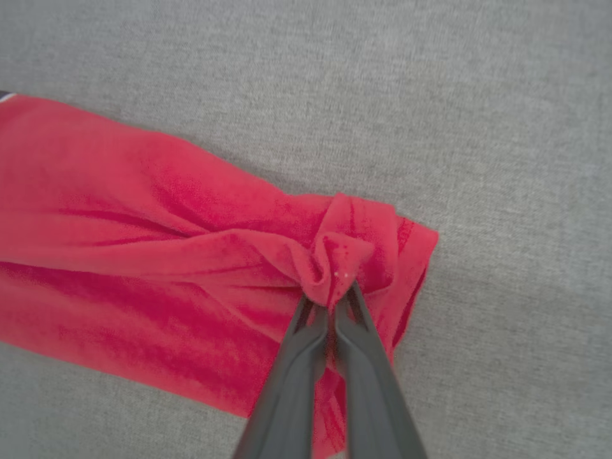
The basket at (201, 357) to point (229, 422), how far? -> I can't see the basket here.
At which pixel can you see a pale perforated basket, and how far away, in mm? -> I can't see the pale perforated basket here.
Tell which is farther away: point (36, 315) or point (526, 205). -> point (36, 315)
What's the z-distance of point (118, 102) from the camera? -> 170 millimeters
